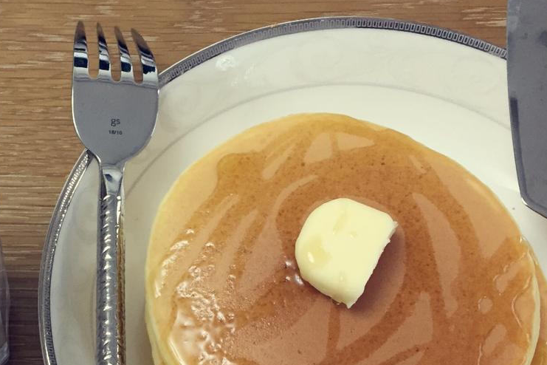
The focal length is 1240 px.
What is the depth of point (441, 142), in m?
0.436
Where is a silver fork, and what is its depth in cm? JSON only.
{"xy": [111, 145], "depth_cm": 41.0}
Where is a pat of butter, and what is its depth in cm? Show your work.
Position in the image: (342, 247)
Edge pixels: (319, 290), (365, 205)
Size in the image = sqrt((365 - 319)**2 + (290 - 205)**2) = 97 px
Real size ~ 3.0 cm
Depth = focal length * real size / size in the image = 1240 * 3.0 / 97 = 38.4 cm
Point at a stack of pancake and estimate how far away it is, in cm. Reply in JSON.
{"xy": [334, 357], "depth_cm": 38.3}
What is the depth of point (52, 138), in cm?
44.7
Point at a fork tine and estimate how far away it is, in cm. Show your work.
Position in the image: (145, 59)
Edge pixels: (134, 28), (153, 86)
Size in the image = sqrt((153 - 134)**2 + (86 - 28)**2) = 61 px
Real size ~ 2.1 cm
Depth = focal length * real size / size in the image = 1240 * 2.1 / 61 = 42.7 cm
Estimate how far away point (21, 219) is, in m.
0.434
